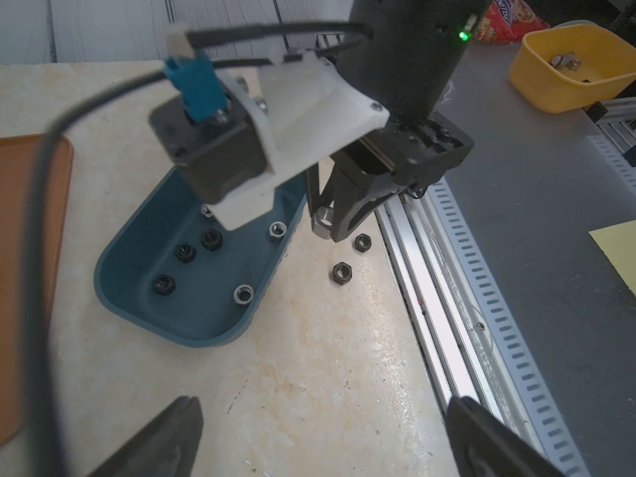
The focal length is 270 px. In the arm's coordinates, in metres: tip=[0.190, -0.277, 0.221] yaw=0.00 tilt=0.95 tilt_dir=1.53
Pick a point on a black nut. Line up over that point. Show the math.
Black nut: pixel (342, 270)
Going straight down, the gripper lands at: (303, 402)
Error right in the image ≈ 0.049 m
Error up in the image ≈ 0.142 m
Image right, in the arm's axes = (cos(yaw), sin(yaw)) = (cos(0.00), sin(0.00)) = (1.000, 0.000)
Image up, in the arm's axes = (-sin(yaw), cos(yaw)) = (0.000, 1.000)
Move = error right × image right + error up × image up = 0.049 × (1.000, 0.000) + 0.142 × (0.000, 1.000) = (0.049, 0.142) m
Goal = tip + move = (0.190, -0.277) + (0.049, 0.142) = (0.239, -0.135) m
Length of the move = √(0.049² + 0.142²) = 0.150 m
Lined up already (within 0.02 m)? 0.150 ≥ 0.02, so no
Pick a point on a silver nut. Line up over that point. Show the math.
Silver nut: pixel (276, 225)
Going straight down, the gripper lands at: (303, 402)
Error right in the image ≈ -0.040 m
Error up in the image ≈ 0.197 m
Image right, in the arm's axes = (cos(yaw), sin(yaw)) = (cos(0.00), sin(0.00)) = (1.000, 0.000)
Image up, in the arm's axes = (-sin(yaw), cos(yaw)) = (0.000, 1.000)
Move = error right × image right + error up × image up = -0.040 × (1.000, 0.000) + 0.197 × (0.000, 1.000) = (-0.040, 0.197) m
Goal = tip + move = (0.190, -0.277) + (-0.040, 0.197) = (0.150, -0.080) m
Length of the move = √((-0.040)² + 0.197²) = 0.201 m
Lined up already (within 0.02 m)? 0.201 ≥ 0.02, so no
